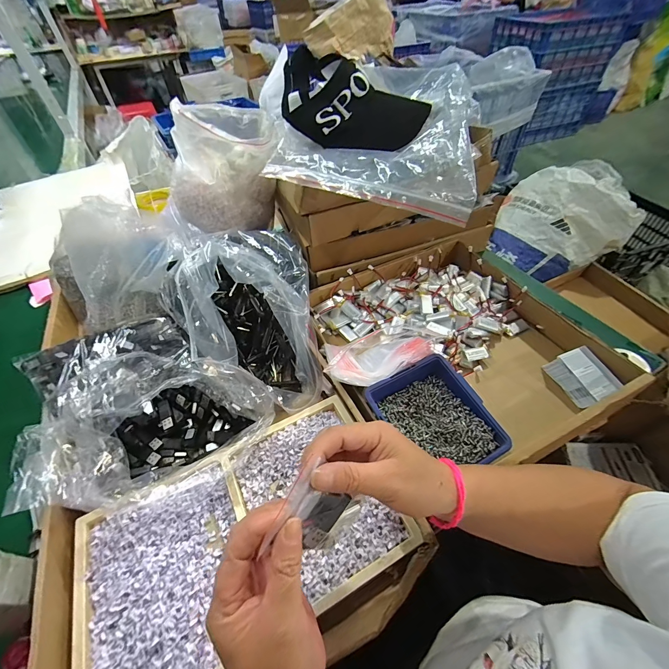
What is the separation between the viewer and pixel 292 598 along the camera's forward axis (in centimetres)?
19.0

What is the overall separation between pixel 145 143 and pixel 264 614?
2.00m

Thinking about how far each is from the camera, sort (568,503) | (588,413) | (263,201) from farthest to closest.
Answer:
(263,201), (588,413), (568,503)

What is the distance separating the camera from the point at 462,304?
53.1cm

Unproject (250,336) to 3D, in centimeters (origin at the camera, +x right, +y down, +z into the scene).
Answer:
(-13.3, 0.4, 50.3)

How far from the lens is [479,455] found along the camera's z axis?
0.36m

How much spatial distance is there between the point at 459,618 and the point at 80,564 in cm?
40.8

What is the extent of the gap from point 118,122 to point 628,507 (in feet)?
9.21

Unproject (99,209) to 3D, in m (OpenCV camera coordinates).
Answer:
(-0.340, -0.181, 0.460)

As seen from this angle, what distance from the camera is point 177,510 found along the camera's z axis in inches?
13.88

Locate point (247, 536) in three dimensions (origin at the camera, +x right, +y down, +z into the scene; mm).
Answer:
(-55, 127, 200)

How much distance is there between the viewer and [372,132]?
52.7 centimetres

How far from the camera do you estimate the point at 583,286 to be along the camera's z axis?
111.7 cm

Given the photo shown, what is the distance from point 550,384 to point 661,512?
234 mm

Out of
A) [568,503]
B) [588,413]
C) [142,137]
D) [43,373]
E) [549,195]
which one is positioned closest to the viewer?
[568,503]

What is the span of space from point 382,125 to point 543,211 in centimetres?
86.2

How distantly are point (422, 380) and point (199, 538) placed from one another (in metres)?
0.32

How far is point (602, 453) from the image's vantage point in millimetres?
666

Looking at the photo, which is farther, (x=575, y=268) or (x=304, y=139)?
(x=575, y=268)

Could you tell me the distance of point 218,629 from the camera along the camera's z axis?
0.19 meters

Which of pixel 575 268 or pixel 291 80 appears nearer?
pixel 291 80

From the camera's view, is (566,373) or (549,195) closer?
(566,373)

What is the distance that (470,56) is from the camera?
1629 millimetres
